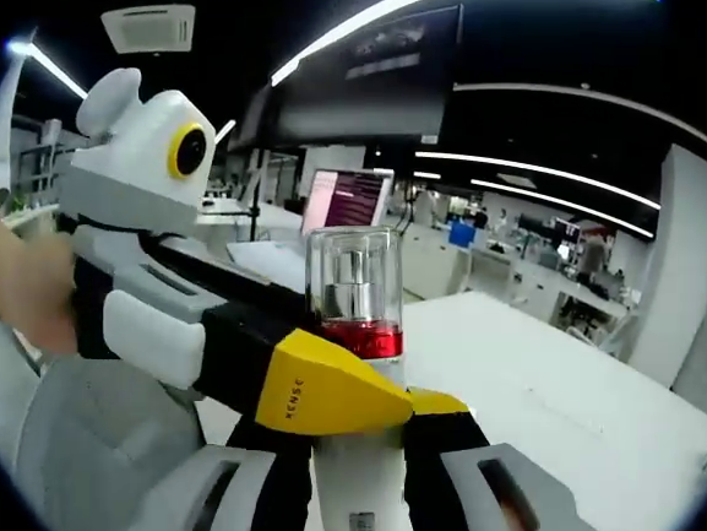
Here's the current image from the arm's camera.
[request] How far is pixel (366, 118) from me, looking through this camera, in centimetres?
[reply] 47.9cm from the camera.
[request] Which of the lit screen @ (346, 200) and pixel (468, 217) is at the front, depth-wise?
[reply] The lit screen @ (346, 200) is nearer.
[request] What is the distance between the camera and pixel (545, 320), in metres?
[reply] It's 1.818m away.
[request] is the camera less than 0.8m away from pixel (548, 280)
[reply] no
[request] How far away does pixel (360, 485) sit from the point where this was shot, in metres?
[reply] About 0.079m from the camera.
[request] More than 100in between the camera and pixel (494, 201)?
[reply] yes
